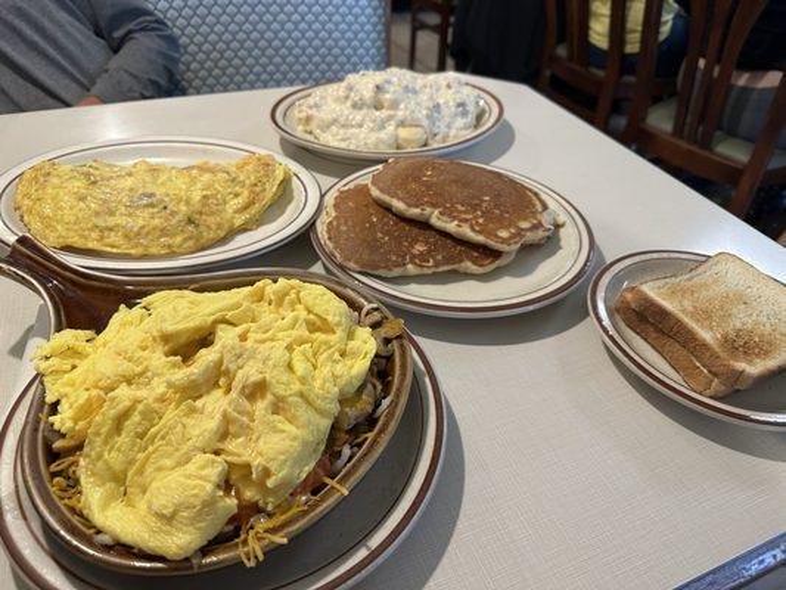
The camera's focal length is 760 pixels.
(1) Need depth of the buttered toast located at 713,323 from the camera. Give it in m.
Solution: Approximately 0.560 metres.
(2) Guess how far the surface at 595,387 is from the lens. Give it in m.
Solution: Approximately 0.554 metres.
(3) What's the straight distance from the round white plate located at 491,286 over to the pancake located at 395,241, in m?
Solution: Approximately 0.087 metres.
(4) So how far away from us is the round white plate located at 491,286 in this picture, in m?
Solution: Approximately 0.614 metres.
